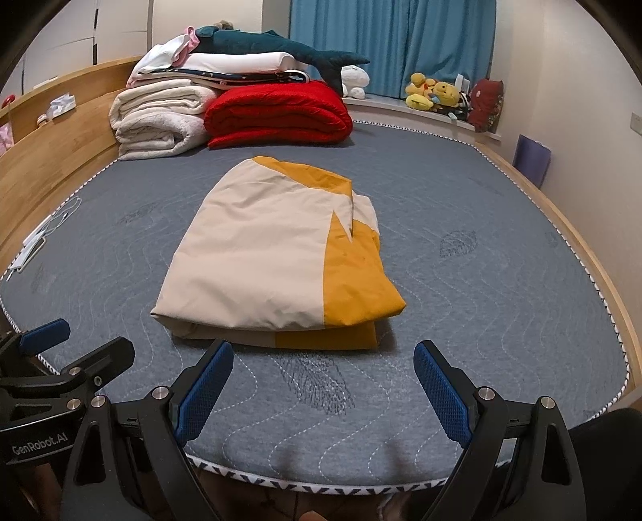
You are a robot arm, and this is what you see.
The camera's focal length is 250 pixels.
Input: From the camera's point of view, is the garment at <273, 248> more than 20 centimeters away? Reply YES or NO.
Output: YES
Input: More than 20 centimeters between the camera and point <325, 366>? Reply YES or NO.
Output: YES
Input: Of point <521, 198> and point <339, 215>, which one is farther from the camera?
Output: point <521, 198>
Input: Checking: how far is point <325, 366> from the garment at <273, 248>, in centimeters? Number only.
Output: 16.1
Input: depth of point <161, 164> relative to point <334, 256>, how much more
(Unit: centimeters) Number only.
Output: 47.3
Input: Determine the distance from point <296, 175> to point <161, 164>. (Unit: centimeters) Number only.
Output: 73.0
Input: Estimate the real-world distance between point <339, 215> and point <214, 209>. (Unit: centimeters) Number only.
Output: 20.3
Input: Is the camera more than 87 centimeters away from point <296, 175>? Reply YES or NO.
Output: NO
